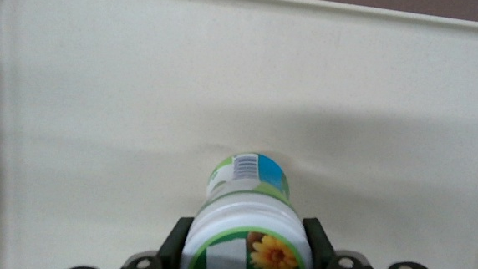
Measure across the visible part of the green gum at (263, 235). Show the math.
Real span ≈ 4.6 cm
Endpoints: (187, 235), (305, 235)
Span in pixels = 305 - 187 = 118 px
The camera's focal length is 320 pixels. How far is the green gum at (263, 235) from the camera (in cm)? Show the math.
Depth = focal length * real span / span in pixels = 320 * 4.6 / 118 = 12.5 cm
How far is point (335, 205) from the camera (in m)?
0.236
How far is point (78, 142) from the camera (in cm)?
22.8
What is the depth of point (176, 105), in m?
0.224
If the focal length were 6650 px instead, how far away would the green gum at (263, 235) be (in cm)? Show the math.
Depth = focal length * real span / span in pixels = 6650 * 4.6 / 118 = 259.2 cm
